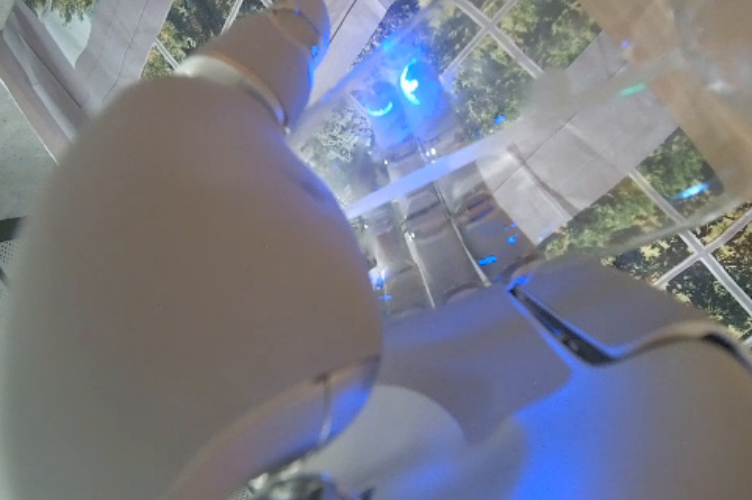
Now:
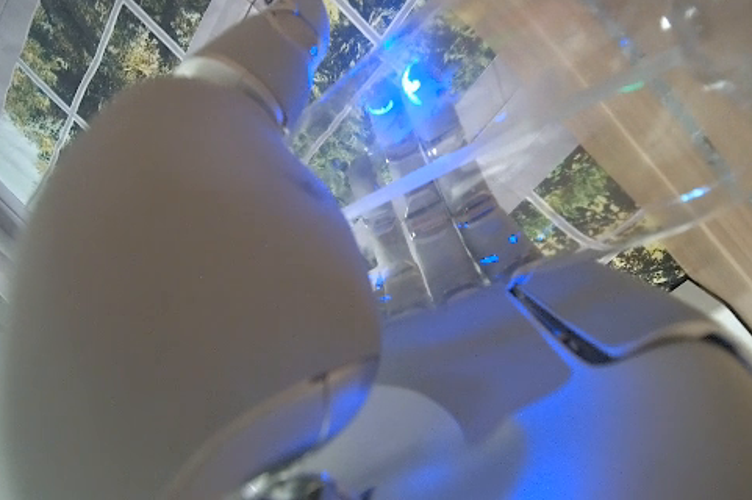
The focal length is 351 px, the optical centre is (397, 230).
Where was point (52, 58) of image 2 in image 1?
[183, 38]
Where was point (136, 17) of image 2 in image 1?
[259, 1]
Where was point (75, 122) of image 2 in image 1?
hidden
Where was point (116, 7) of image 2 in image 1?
out of view
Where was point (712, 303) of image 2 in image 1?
out of view
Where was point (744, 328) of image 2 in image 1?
out of view
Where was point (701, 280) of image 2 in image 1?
out of view
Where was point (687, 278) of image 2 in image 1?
out of view
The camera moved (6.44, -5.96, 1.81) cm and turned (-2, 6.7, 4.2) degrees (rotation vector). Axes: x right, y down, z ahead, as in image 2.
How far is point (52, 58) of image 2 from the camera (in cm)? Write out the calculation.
Match in image 1: (183, 38)
Lens distortion: small, but non-square pixels can throw off triangulation
Estimated depth ≈ 55.2 cm
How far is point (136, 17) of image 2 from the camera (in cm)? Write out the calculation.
Match in image 1: (259, 1)
Lens distortion: small, but non-square pixels can throw off triangulation
Estimated depth ≈ 50.8 cm
